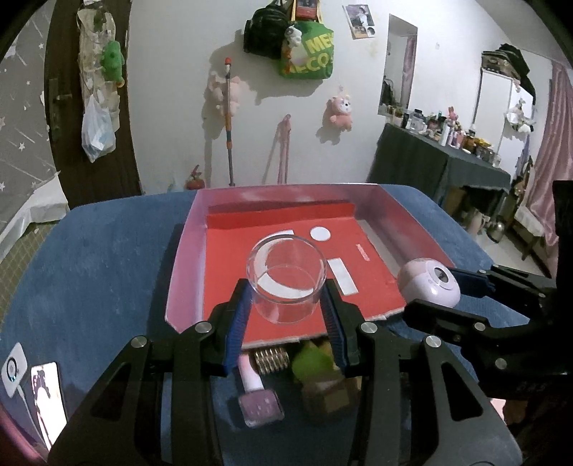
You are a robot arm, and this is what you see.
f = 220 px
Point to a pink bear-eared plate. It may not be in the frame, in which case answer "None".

None

Tell me if the red-floored pink box at pixel (229, 272) is beyond 200 mm from the camera. It may not be in the frame, in which case answer "None".

yes

Depth check: which is nearer the camera, the surface at (231, 232) or the surface at (213, 157)?

the surface at (231, 232)

Depth estimate for the green toy at pixel (311, 362), please. It may not be in the frame, in which case answer "None".

170 mm

Estimate how far from the lens the pink nail-polish bottle is. It may not be in the frame, in which case answer "None".

150 mm

